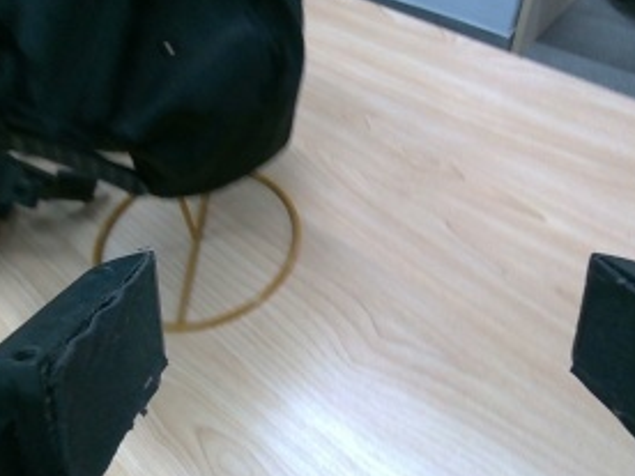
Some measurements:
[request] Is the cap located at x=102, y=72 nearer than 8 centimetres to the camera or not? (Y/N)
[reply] N.
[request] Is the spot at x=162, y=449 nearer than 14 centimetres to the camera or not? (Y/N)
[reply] N.
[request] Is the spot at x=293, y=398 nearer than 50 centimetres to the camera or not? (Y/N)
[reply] Y.
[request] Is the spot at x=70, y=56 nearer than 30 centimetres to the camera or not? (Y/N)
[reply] Y.
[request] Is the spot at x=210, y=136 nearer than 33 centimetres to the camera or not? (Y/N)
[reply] Y.
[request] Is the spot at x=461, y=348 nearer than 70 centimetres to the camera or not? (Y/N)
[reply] Y.
